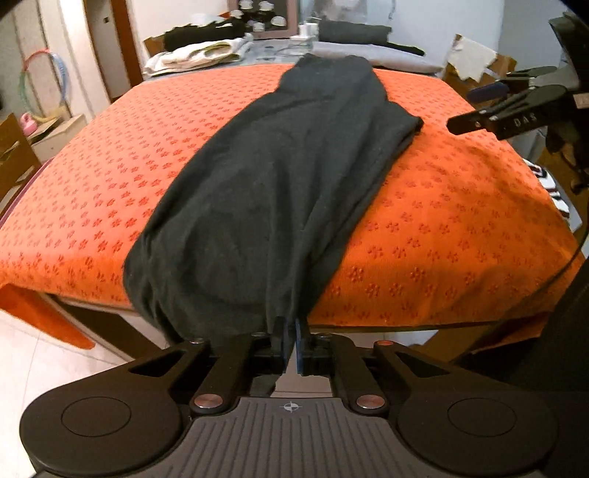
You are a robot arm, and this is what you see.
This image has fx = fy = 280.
the surface at 393,47 depth value:
559 mm
the surface at 126,66 / the surface at 410,260 distance:
4077 mm
the surface at 393,47 ↔ the surface at 140,208 distance:
751 mm
